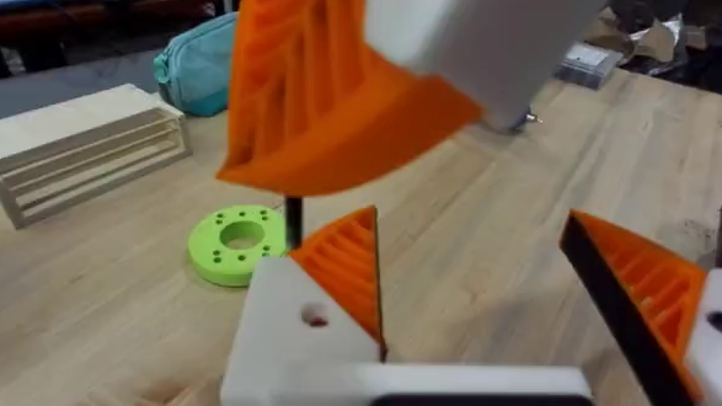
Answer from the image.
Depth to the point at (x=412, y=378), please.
3.5 in from the camera.
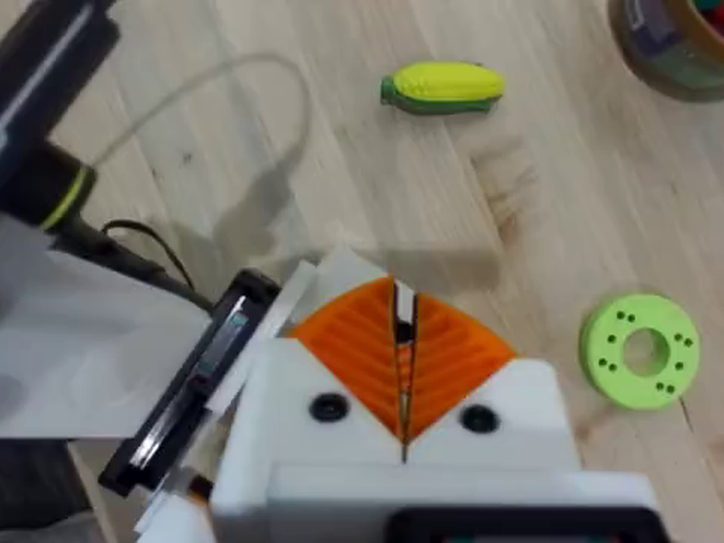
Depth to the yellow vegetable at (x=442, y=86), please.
15.3 in from the camera.
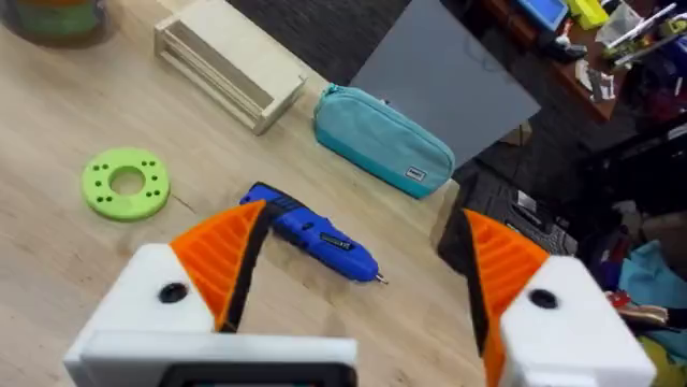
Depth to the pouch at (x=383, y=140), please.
23.2 in from the camera.
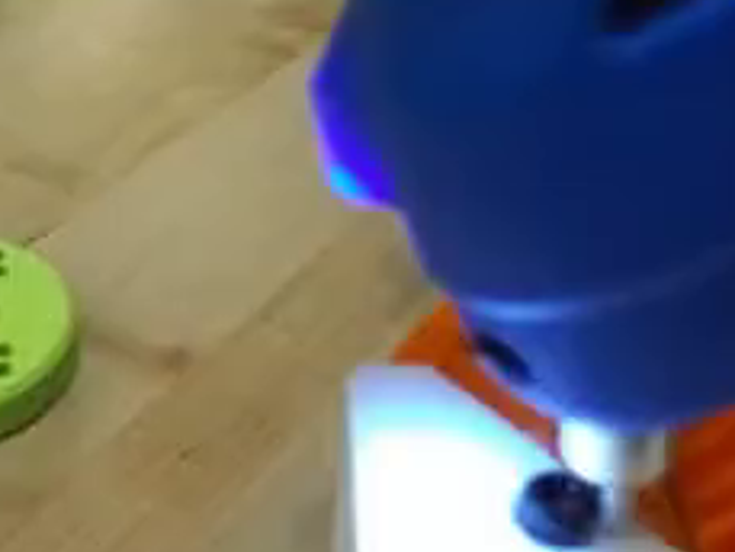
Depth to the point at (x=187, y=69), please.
21.8 in from the camera.
